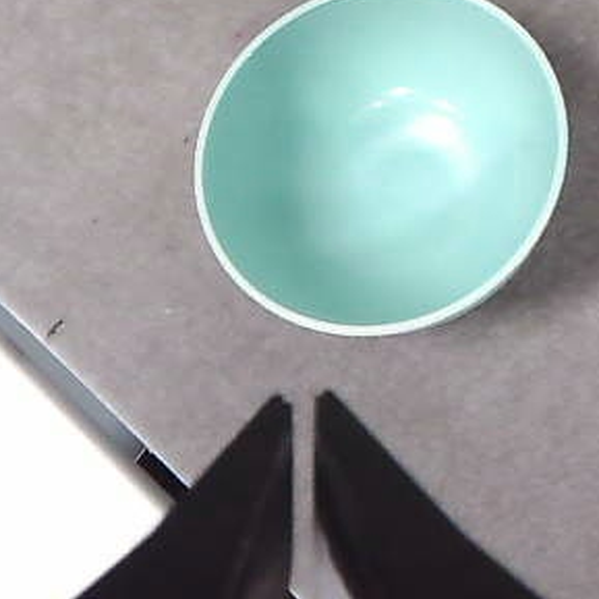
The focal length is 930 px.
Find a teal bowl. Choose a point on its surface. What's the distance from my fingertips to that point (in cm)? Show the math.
Where the fingertips would meet: pixel (305, 424), depth ~ 12.3 cm
Teal bowl: pixel (380, 156), depth ~ 34.5 cm
Ahead = object depth - fingertip depth = 34.5 - 12.3 = 22.2 cm
Right of the fingertips ~ 2.9 cm
Down from the fingertips ~ -4.6 cm
Total distance = sqrt(ahead**2 + right**2 + down**2) = sqrt(22.2**2 + 2.9**2 + (-4.6)**2) = 22.9 cm
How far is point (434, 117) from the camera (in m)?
0.339
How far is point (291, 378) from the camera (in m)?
0.338
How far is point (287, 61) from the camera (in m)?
0.322
